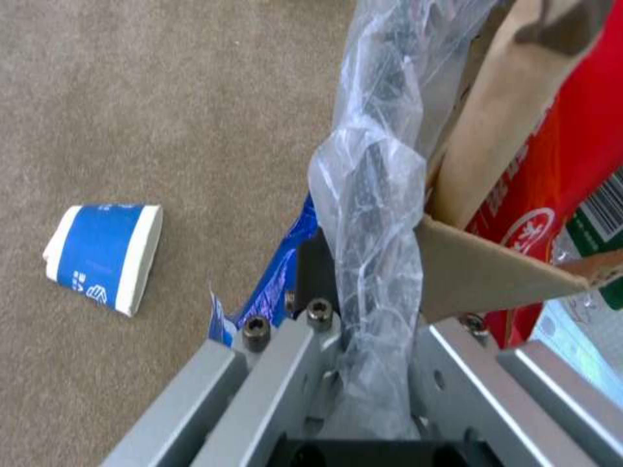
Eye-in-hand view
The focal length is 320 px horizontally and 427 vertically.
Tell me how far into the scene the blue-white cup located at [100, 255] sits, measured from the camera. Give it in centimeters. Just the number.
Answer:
38.3
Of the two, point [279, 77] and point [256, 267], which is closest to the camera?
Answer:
point [256, 267]
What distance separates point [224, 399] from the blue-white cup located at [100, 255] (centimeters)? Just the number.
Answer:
38.4
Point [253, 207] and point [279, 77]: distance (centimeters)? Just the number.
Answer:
19.8
